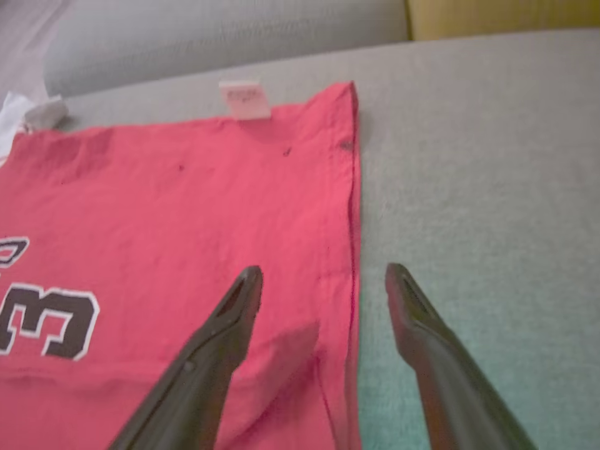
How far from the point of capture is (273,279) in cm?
15.7

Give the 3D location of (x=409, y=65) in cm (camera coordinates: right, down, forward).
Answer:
(8.6, -12.4, 24.3)

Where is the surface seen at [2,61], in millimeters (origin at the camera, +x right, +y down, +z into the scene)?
(-1374, -757, 1485)

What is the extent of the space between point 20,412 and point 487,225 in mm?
262

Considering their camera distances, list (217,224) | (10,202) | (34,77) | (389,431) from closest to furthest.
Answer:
(389,431), (217,224), (10,202), (34,77)

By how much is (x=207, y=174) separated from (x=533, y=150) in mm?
199

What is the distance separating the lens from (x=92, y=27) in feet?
1.56

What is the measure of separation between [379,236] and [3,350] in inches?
8.88

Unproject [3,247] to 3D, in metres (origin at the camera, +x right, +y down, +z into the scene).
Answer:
(-0.210, 0.016, 0.223)

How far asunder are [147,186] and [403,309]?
0.619 feet

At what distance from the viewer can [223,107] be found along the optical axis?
259 millimetres

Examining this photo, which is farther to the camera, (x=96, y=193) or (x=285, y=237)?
(x=96, y=193)

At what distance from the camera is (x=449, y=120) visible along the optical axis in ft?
0.65

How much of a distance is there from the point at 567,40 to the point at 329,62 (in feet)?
0.63

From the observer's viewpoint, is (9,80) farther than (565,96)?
Yes

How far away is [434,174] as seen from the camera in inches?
6.91

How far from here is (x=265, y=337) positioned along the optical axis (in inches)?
5.56

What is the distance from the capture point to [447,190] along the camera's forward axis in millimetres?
168

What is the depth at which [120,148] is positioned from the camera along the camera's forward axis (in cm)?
23.1

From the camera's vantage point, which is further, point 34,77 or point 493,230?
point 34,77

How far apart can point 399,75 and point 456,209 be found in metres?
0.13

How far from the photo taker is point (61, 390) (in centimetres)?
15.6

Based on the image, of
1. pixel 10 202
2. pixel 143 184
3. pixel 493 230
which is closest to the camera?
pixel 493 230
